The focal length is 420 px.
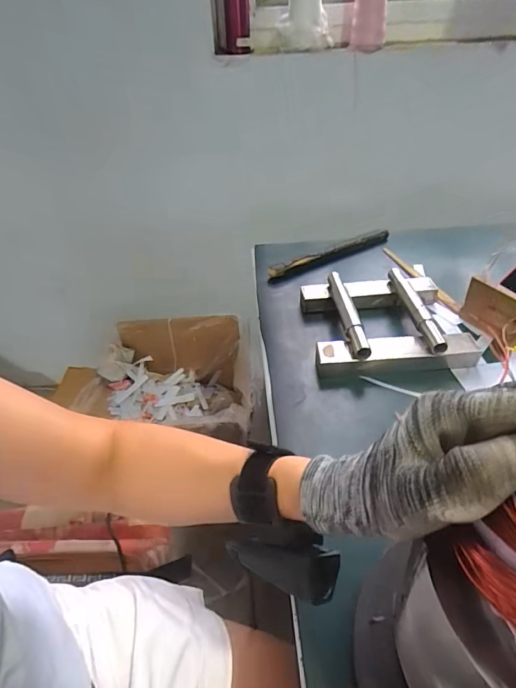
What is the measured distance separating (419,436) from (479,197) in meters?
1.65

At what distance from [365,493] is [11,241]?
1.92m

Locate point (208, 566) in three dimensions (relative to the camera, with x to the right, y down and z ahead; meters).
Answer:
(-0.120, 0.535, 1.003)

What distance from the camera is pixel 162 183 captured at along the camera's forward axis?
1.47 m

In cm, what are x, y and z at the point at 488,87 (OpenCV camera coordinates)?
(65.9, -73.3, 119.4)

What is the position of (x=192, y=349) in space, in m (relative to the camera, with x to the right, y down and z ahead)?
(-0.178, 0.016, 1.129)

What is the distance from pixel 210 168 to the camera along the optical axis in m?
1.38

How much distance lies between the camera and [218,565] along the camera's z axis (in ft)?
3.29

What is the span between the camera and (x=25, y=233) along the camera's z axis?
5.588ft

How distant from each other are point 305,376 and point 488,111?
4.114 feet

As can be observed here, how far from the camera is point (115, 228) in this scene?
1.64m

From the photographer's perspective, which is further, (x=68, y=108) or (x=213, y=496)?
(x=68, y=108)

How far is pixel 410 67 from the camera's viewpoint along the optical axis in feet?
3.46

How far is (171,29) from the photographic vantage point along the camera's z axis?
0.73 meters

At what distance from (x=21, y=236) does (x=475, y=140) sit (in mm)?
1735

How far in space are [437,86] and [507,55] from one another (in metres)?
0.18

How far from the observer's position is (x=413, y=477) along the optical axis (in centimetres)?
18.5

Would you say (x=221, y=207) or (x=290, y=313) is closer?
(x=290, y=313)

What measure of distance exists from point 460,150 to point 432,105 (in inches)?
10.29

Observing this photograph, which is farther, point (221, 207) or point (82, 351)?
point (221, 207)

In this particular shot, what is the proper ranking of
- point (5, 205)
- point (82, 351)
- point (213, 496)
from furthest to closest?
point (5, 205), point (82, 351), point (213, 496)

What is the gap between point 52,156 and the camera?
1.38 metres

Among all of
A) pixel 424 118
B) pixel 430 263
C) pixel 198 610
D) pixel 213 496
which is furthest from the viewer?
pixel 424 118
